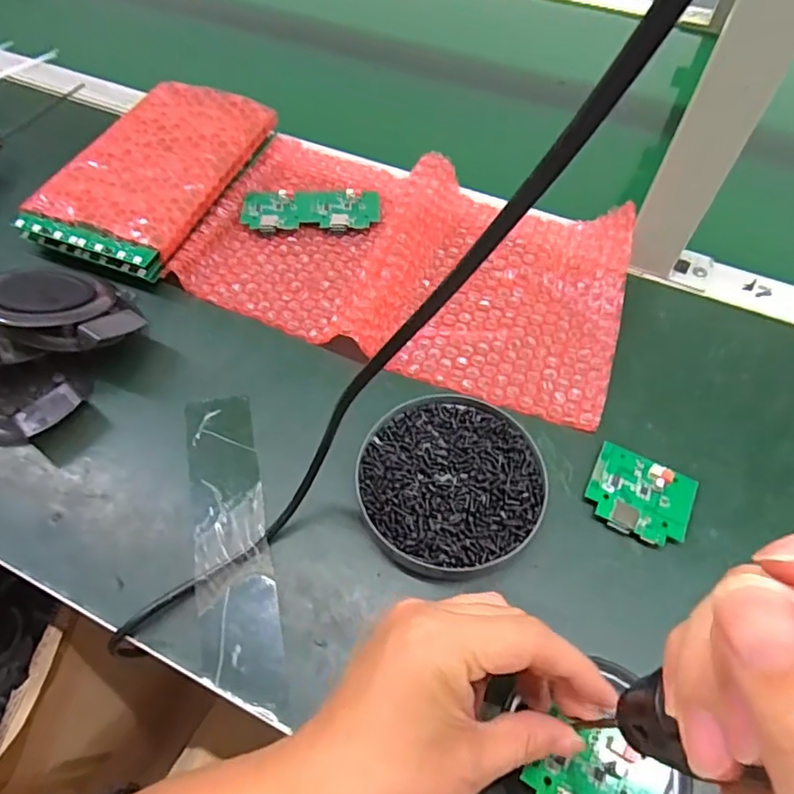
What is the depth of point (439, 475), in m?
0.344
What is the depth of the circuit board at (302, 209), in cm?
49.2
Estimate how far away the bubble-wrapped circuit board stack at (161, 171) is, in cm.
50.0
